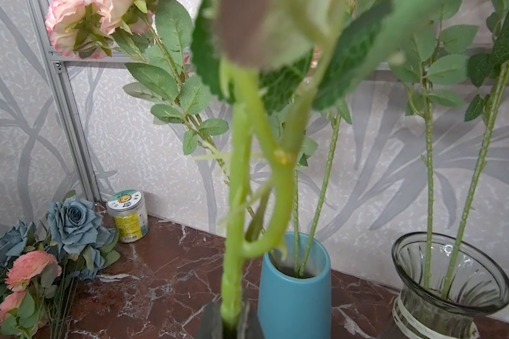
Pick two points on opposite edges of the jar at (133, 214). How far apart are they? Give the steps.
Physical size ~ 7.0 cm
Opposite edges: (114, 219), (146, 212)
Apparent size = sqrt((146 - 114)**2 + (219 - 212)**2) = 33 px
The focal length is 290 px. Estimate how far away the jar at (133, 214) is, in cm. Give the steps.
Depth = focal length * physical size / apparent size = 290 * 7.0 / 33 = 61.5 cm
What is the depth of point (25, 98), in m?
0.684
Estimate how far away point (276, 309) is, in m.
0.318
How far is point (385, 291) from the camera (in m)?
0.525
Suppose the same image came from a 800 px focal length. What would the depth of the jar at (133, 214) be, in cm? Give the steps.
Depth = focal length * physical size / apparent size = 800 * 7.0 / 33 = 169.7 cm
